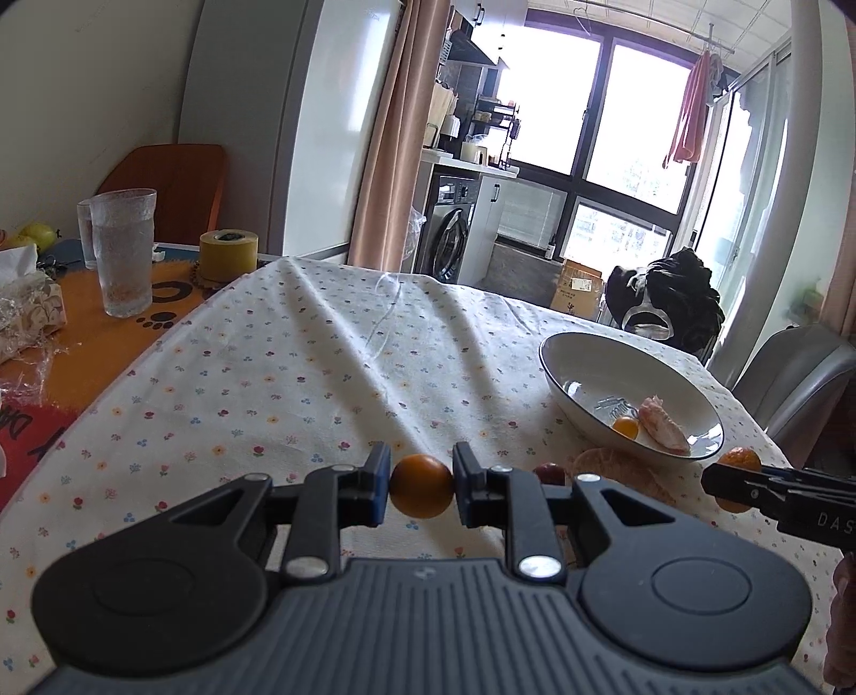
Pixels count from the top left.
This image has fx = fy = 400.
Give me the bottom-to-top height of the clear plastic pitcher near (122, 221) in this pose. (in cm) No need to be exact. 12
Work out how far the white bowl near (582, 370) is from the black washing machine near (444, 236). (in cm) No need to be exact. 159
